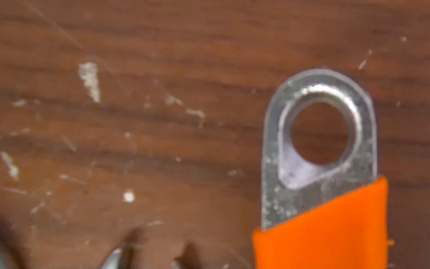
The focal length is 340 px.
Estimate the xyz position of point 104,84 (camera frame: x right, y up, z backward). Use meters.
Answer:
(-0.029, 0.012, -0.108)

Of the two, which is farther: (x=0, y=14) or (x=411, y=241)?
(x=0, y=14)

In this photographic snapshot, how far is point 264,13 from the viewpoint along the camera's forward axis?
0.100 m

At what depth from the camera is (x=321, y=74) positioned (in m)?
0.081

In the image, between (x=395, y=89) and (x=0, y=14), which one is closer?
(x=395, y=89)

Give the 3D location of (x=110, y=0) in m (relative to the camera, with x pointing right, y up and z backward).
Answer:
(-0.026, 0.033, -0.109)

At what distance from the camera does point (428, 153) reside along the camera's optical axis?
0.087 m

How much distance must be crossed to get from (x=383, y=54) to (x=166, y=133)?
0.065 m

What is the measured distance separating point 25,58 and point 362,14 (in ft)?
0.309

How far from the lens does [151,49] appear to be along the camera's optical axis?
10.6 cm

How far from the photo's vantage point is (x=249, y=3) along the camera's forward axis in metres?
0.101

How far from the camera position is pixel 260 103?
0.324 feet

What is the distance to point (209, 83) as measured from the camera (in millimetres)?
102

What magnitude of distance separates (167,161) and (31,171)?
0.127ft

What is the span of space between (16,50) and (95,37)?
22mm

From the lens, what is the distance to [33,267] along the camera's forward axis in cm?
11.0

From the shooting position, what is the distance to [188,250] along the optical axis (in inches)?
3.97

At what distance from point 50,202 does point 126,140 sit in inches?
1.10

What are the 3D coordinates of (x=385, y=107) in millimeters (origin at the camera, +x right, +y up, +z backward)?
(49, 7, -91)

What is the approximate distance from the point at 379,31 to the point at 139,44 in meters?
0.067
